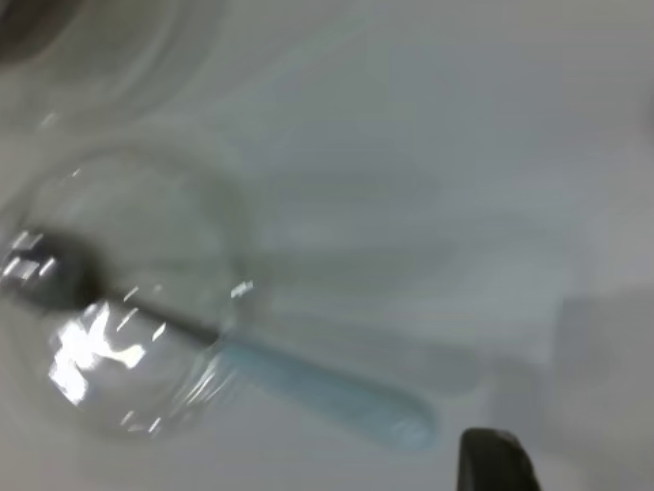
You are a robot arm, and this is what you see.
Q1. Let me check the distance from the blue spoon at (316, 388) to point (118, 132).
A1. 4 in

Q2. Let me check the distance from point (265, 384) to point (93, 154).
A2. 3 in

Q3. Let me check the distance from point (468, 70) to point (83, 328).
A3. 6 in

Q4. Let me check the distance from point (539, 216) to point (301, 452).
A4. 4 in

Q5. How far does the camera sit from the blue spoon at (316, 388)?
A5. 9 in

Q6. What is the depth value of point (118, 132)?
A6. 10 in

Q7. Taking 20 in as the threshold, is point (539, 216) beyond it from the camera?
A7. nope

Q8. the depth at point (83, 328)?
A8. 10 in

